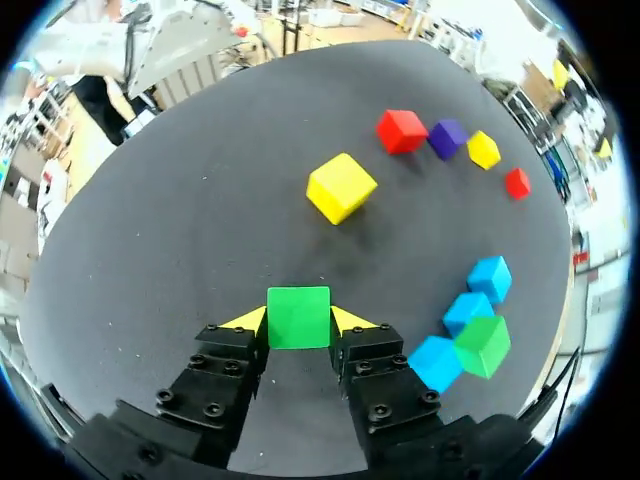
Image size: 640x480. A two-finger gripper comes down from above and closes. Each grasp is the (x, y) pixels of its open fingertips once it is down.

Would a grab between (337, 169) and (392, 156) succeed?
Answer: No

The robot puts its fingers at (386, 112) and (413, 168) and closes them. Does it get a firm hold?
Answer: Yes

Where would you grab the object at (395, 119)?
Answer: [[377, 110], [420, 171]]

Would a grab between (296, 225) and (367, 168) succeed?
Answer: Yes

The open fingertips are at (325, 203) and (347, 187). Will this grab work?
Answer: No

